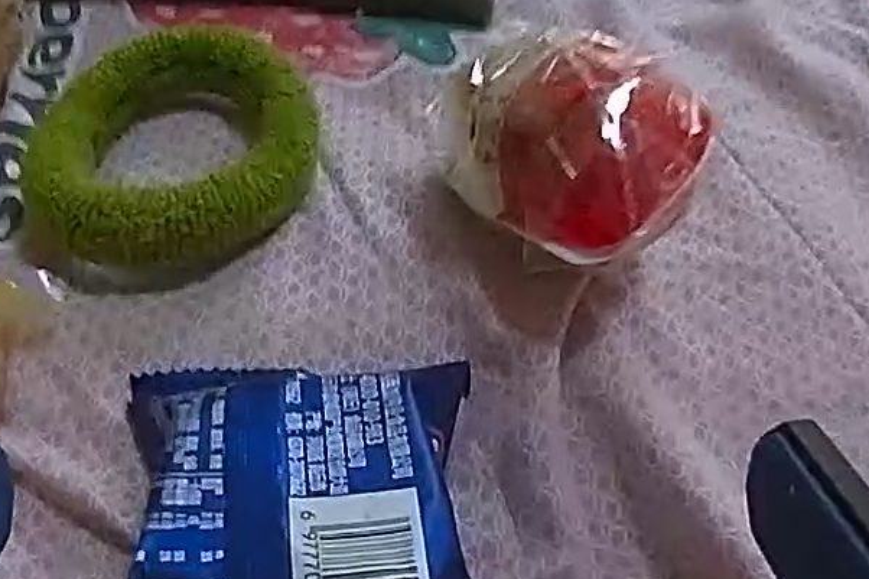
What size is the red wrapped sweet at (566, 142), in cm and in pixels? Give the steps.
True size ≈ 4.9 cm
Endpoints: (503, 230), (634, 48)
Size in pixels = √((634 − 503)² + (230 − 48)²) = 224 px
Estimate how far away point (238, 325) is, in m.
0.194
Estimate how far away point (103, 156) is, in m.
0.228
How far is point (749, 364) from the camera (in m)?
0.187
